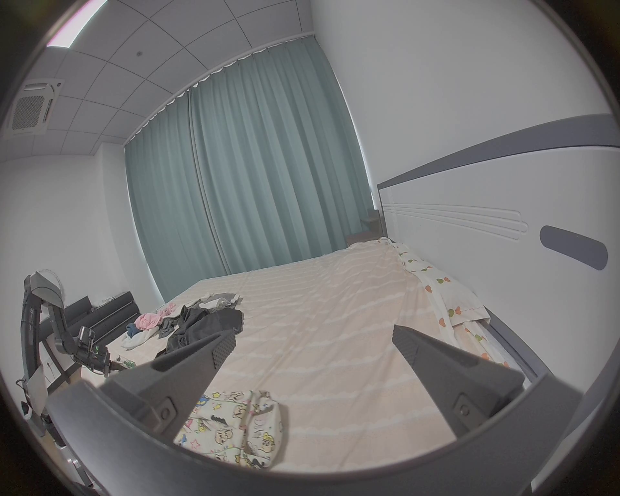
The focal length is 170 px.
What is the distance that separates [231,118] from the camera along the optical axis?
1.437 metres

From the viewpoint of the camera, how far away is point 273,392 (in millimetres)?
330

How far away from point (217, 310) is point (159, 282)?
2.277 meters

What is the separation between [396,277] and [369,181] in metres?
1.249

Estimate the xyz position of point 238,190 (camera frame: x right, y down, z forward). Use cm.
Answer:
(-74.9, -61.0, 162.4)

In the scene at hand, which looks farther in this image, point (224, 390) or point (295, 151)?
point (295, 151)

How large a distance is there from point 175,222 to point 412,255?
246.8 cm

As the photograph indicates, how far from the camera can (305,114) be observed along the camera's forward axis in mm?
1388

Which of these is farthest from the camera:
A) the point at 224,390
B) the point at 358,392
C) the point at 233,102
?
the point at 233,102

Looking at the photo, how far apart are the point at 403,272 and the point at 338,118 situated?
1.591 metres

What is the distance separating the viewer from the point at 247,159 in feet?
5.044

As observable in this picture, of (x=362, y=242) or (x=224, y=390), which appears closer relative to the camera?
(x=224, y=390)

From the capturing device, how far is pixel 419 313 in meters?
0.364

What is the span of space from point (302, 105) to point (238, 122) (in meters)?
0.700

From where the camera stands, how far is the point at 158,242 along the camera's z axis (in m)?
1.881

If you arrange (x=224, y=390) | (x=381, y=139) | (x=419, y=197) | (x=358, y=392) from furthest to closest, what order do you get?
(x=381, y=139), (x=419, y=197), (x=224, y=390), (x=358, y=392)

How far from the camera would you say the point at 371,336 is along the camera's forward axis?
378mm

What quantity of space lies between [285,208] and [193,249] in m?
1.303

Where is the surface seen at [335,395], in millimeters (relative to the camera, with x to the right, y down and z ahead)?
(55, 316, 286)

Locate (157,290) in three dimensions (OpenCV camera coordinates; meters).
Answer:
(-2.443, 0.685, 2.071)

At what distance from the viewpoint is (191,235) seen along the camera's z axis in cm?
179.9

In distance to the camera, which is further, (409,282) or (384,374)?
(409,282)

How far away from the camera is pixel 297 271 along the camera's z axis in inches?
46.73
